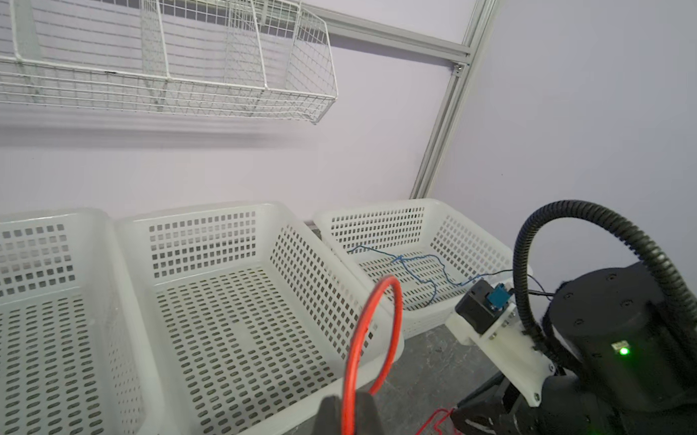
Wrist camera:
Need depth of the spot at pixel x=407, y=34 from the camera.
Approximately 65.7 centimetres.
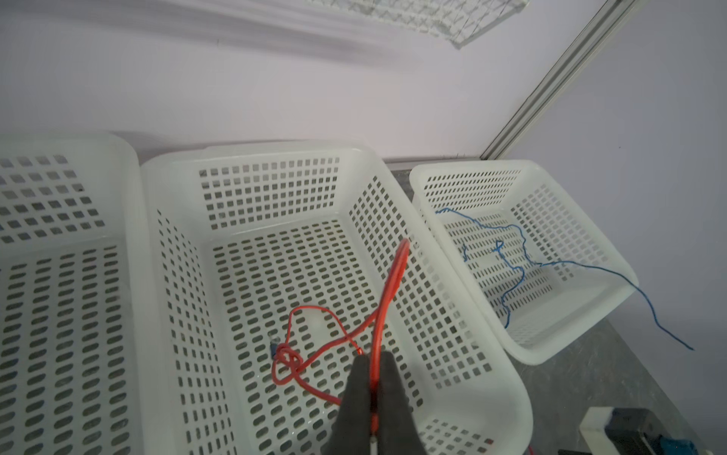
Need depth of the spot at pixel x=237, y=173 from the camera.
Approximately 28.1 centimetres.
